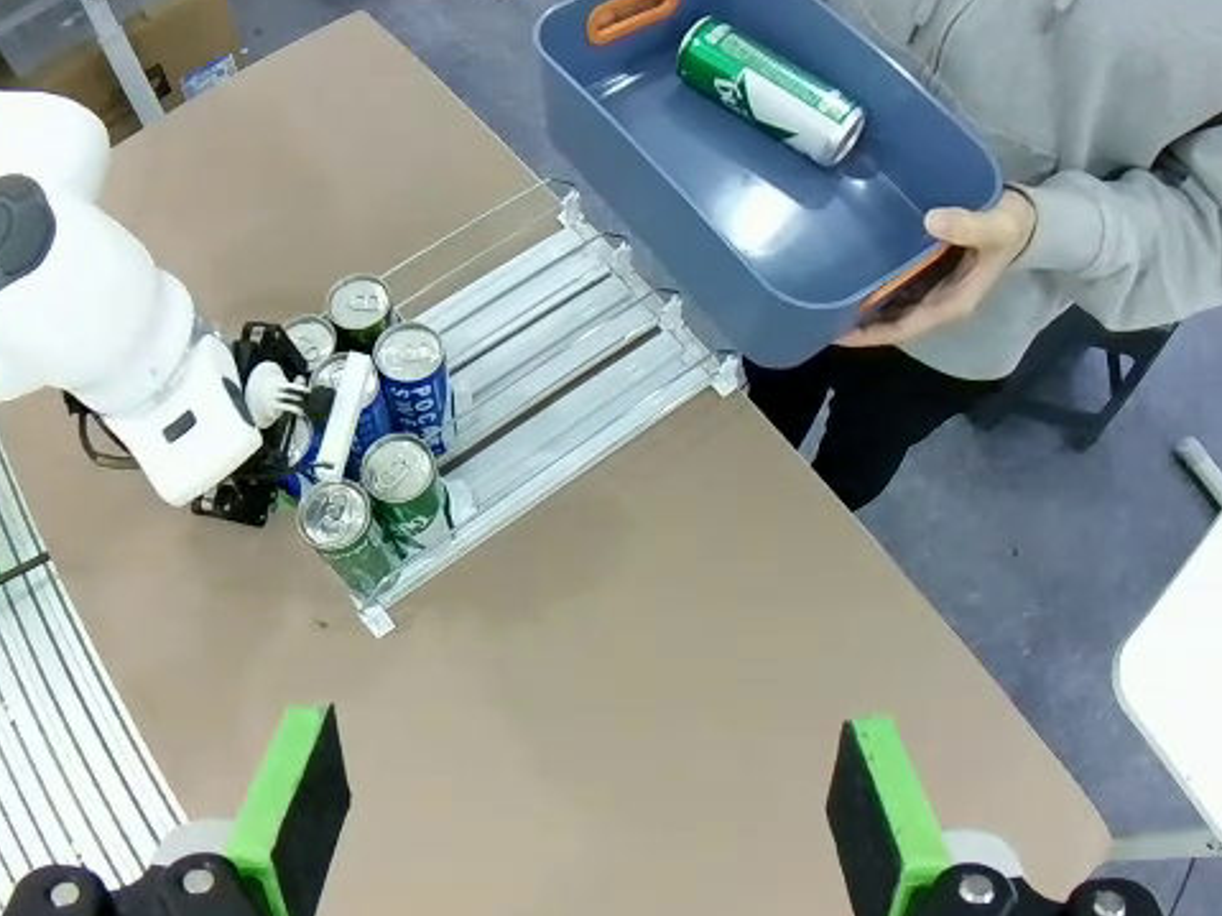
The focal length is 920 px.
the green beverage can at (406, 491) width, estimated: 4.9 centimetres
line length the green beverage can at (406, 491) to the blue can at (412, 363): 9.9 centimetres
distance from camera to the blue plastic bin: 61.5 centimetres
